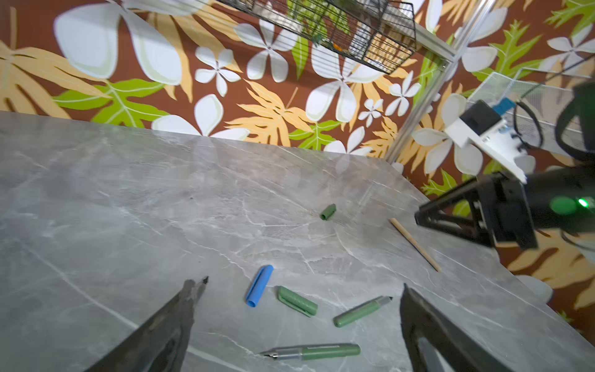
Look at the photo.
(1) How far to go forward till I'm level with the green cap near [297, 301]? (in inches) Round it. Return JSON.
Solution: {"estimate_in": 5}
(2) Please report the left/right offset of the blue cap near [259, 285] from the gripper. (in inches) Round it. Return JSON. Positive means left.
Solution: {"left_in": 2}
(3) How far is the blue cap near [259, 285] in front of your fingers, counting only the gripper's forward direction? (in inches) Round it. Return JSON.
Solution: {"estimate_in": 5}
